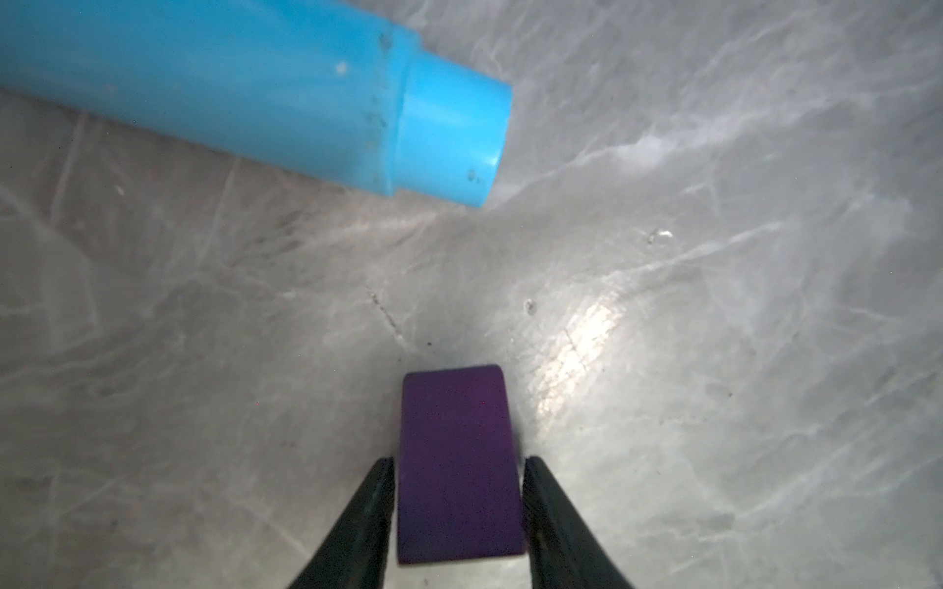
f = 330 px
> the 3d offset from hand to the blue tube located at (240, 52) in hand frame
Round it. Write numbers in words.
left four centimetres / up ten centimetres / forward one centimetre
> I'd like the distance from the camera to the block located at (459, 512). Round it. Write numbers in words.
eight centimetres
